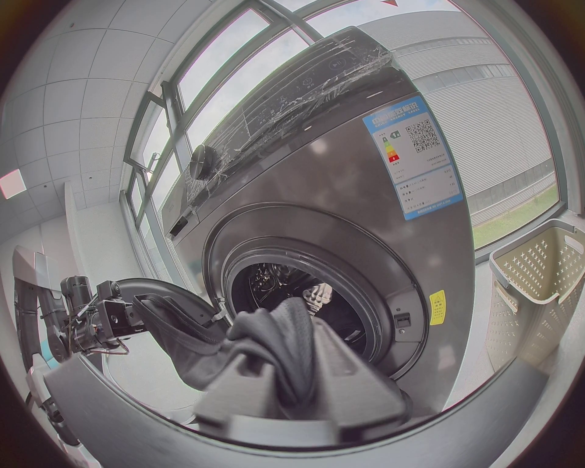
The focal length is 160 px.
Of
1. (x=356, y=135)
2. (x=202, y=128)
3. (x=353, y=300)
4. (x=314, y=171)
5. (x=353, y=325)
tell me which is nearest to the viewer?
(x=356, y=135)

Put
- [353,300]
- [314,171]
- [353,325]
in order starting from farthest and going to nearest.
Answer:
[353,325]
[353,300]
[314,171]

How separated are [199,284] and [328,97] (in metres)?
0.463

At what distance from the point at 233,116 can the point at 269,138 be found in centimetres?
8.5

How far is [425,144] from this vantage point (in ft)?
0.350

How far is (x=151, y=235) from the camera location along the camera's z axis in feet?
7.461

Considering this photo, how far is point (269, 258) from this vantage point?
23.0 centimetres

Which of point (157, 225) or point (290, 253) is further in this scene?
point (157, 225)

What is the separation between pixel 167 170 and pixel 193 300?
6.899ft

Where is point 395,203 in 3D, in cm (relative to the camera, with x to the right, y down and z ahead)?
(9.9, -2.9, 13.6)

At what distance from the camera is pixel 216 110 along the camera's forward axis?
3.588 feet

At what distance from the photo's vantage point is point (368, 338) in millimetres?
197

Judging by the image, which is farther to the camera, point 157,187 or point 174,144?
point 157,187

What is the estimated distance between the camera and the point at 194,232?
0.303 m

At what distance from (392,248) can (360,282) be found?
0.061 m

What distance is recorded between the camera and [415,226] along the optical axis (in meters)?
0.133

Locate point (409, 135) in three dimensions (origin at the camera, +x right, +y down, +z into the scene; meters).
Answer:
(0.107, -0.091, 0.111)

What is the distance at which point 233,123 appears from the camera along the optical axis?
187 mm

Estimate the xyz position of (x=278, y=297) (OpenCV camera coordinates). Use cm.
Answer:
(-5.6, 24.0, 56.4)

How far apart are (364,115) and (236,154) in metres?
0.157

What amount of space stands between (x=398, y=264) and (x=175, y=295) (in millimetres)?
425

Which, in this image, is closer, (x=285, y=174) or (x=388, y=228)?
(x=388, y=228)

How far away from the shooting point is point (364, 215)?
0.154 m
